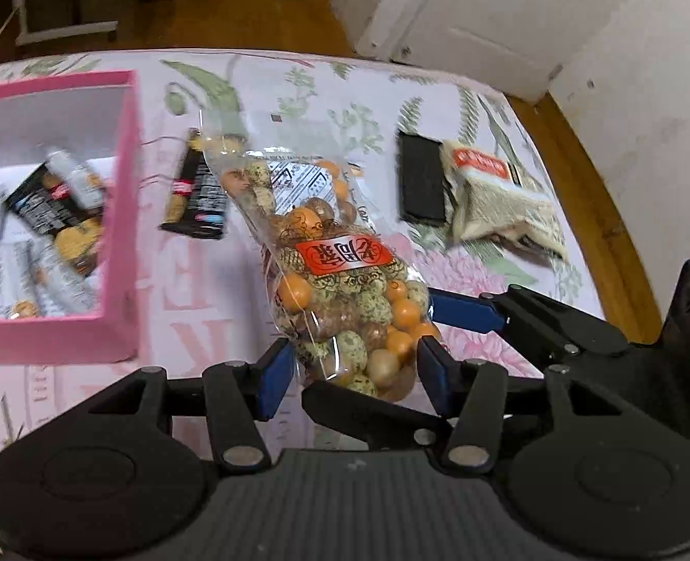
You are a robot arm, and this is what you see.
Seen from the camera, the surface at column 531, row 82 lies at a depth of 143.8 cm.
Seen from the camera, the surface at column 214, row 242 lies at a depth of 31.7 cm.
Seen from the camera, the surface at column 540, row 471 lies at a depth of 5.3 cm.
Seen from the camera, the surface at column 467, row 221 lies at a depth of 37.3 cm.
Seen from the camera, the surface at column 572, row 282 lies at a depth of 45.4 cm.
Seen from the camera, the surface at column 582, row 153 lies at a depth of 137.3 cm.
